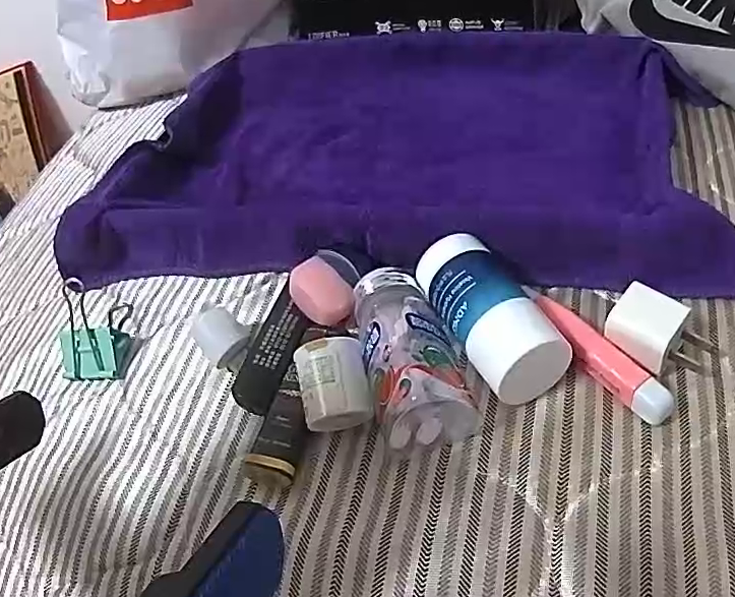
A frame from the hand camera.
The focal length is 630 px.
Operator: How far do you reckon the point at (603, 467) is from the purple towel near (417, 158)? Reply in plain English.
Robot: About 22 cm apart.
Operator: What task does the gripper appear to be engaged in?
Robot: The gripper appears to be approaching a cluster of small household items in order to pick up or sort them.
Operator: Is it the purple towel near (417, 158) or the point at (603, 467) that's closer to the camera? Reply in plain English.
Robot: It's the point at (603, 467).
Operator: So which is further, the point at (409, 366) or the point at (495, 104)? Reply in plain English.
Robot: I think the point at (495, 104).
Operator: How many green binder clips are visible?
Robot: One binder clip
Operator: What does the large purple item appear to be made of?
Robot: Soft fabric
